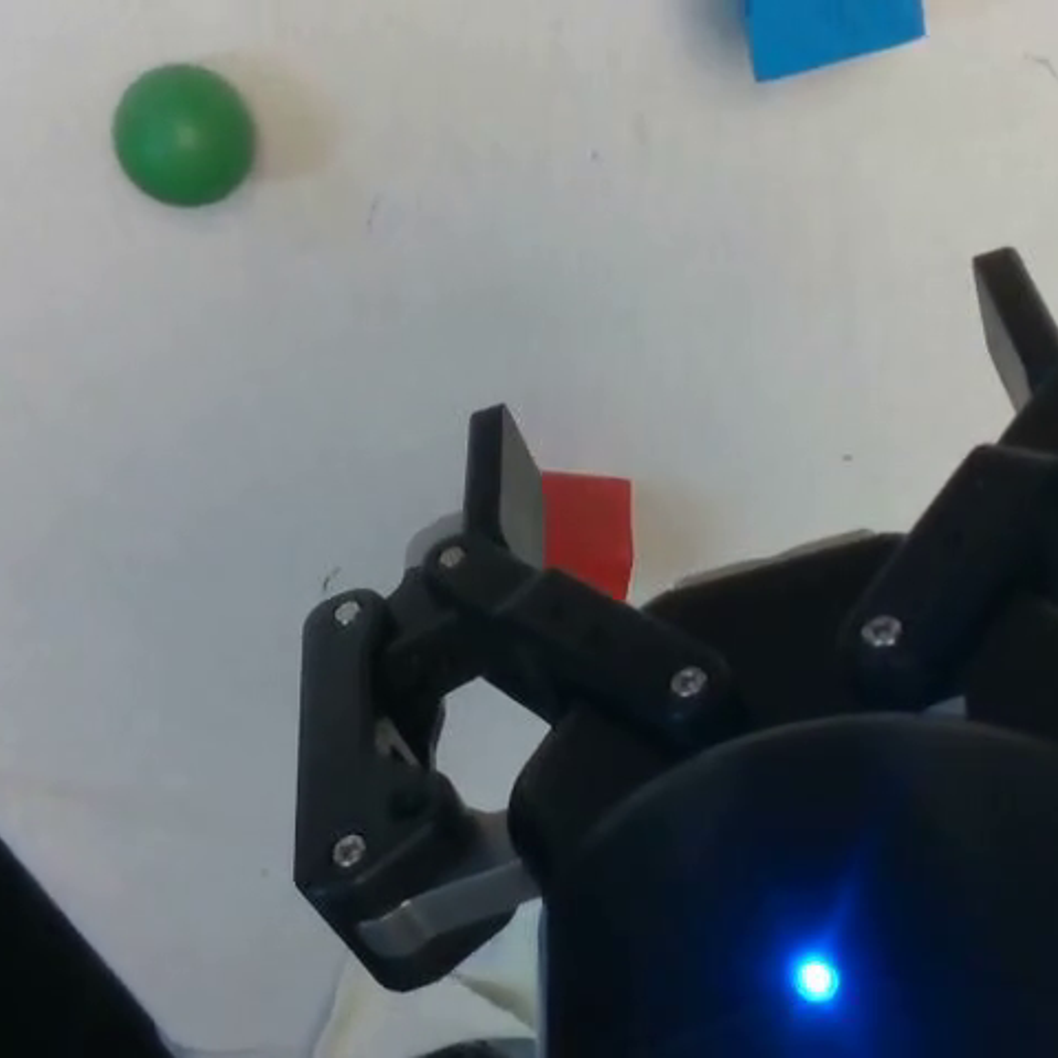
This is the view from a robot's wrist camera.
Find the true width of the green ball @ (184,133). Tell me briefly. The true width of the green ball @ (184,133) is 4.3 cm.
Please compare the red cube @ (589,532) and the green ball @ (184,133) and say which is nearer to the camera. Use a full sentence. The red cube @ (589,532) and the green ball @ (184,133) differ in depth, and the closer of them is the green ball.
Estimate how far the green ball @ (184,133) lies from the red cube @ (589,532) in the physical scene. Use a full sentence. The distance from the red cube @ (589,532) to the green ball @ (184,133) is 20.0 cm.
